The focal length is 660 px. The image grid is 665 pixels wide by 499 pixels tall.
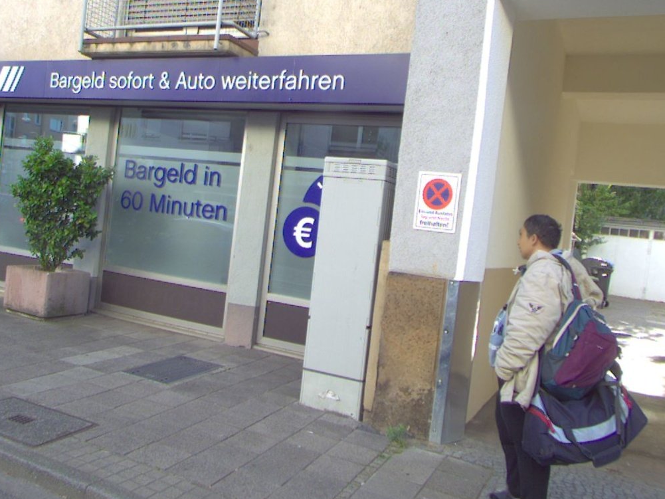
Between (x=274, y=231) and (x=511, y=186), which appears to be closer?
(x=511, y=186)

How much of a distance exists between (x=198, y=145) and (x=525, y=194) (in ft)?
16.6

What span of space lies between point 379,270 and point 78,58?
5.19 m

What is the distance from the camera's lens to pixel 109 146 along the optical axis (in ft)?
25.1

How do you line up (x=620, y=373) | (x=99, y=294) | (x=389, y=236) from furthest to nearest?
(x=99, y=294) > (x=389, y=236) > (x=620, y=373)

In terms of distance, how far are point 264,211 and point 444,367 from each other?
288cm

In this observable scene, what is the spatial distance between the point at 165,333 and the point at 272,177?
208 cm

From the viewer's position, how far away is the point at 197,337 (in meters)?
7.10

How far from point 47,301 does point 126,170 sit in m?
1.77

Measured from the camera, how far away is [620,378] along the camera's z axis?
3.34 meters

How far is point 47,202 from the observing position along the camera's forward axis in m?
6.86

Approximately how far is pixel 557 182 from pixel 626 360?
7.59 m

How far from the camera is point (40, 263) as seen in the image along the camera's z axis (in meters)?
7.09

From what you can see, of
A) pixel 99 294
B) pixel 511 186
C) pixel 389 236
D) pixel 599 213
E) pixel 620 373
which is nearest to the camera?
pixel 620 373

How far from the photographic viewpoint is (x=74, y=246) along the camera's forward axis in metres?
7.52

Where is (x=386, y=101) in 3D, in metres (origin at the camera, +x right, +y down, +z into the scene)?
(0.46, -1.26, 5.86)

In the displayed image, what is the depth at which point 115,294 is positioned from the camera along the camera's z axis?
25.1 ft

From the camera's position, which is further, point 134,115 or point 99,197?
point 134,115

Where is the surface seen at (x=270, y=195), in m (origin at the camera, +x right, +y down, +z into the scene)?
(-0.67, -0.55, 6.81)

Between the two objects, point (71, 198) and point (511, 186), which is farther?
point (71, 198)

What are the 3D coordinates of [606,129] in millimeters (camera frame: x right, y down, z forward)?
(5506, -2343, 13971)

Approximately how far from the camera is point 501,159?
5.05 meters

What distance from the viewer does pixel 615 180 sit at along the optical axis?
13.9 m
